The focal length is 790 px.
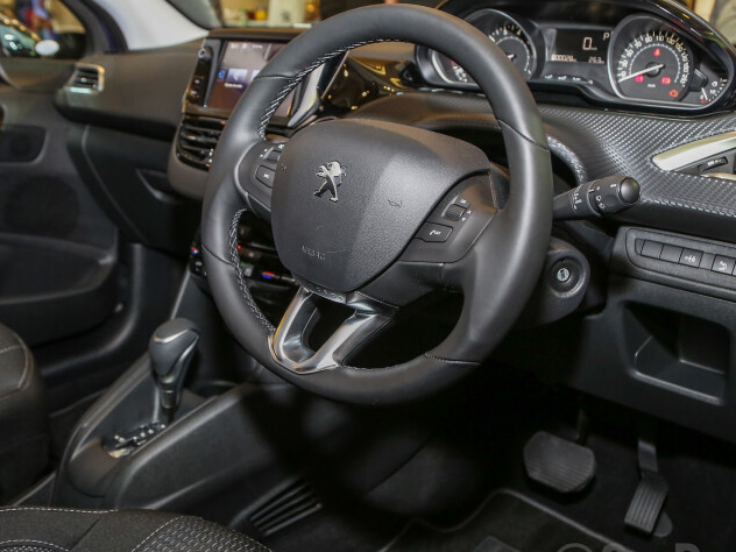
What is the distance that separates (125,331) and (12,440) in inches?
39.2

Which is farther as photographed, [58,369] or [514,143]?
[58,369]

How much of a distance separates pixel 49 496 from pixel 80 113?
1074 mm

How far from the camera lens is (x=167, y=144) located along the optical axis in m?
2.01

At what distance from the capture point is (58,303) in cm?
223

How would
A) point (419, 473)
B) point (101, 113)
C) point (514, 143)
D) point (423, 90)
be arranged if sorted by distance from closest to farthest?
point (514, 143), point (423, 90), point (419, 473), point (101, 113)

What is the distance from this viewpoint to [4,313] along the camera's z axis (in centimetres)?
215

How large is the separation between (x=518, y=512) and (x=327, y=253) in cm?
121

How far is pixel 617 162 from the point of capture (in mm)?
1171

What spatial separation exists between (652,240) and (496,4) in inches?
17.9

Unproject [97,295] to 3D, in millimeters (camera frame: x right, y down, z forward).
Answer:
(-792, 56, 2326)

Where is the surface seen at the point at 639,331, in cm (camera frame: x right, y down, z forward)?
(45, 9, 132)

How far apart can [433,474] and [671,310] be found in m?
0.76

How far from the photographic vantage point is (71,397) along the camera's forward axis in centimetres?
227

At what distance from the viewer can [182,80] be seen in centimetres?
191

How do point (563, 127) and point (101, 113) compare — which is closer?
point (563, 127)

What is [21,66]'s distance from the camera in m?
2.37

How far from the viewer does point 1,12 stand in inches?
92.0

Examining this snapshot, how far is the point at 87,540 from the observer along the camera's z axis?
100cm

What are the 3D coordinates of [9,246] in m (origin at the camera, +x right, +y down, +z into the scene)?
(-1.05, -0.09, 2.34)

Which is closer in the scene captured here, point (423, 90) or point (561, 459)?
point (423, 90)

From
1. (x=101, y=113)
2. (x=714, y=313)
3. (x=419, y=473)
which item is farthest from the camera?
(x=101, y=113)

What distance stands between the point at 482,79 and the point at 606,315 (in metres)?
0.61
